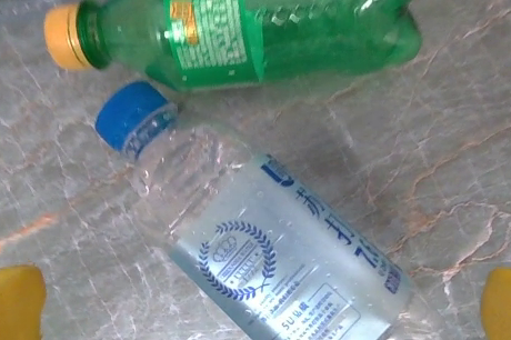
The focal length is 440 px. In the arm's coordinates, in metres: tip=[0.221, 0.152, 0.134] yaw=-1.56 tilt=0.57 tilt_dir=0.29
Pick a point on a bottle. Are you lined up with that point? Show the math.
Bottle: at (341, 318)
Where the gripper would land: (295, 240)
Gap right in the picture ≈ 0.016 m
Gap up in the picture ≈ -0.027 m
Picture right, in the arm's axes = (cos(yaw), sin(yaw)) = (cos(-1.56), sin(-1.56)) = (0.011, -1.000)
Picture up, in the arm's axes = (-sin(yaw), cos(yaw)) = (1.000, 0.011)
Move = gap right · picture right + gap up · picture up = 0.016 · (0.011, -1.000) + (-0.027) · (1.000, 0.011) = (-0.027, -0.016) m
New position = tip + move = (0.221, 0.152) + (-0.027, -0.016) = (0.194, 0.136) m
Distance to move = √((-0.027)² + (-0.016)²) = 0.031 m
Lined up (within 0.02 m)? 0.031 ≥ 0.02, so no
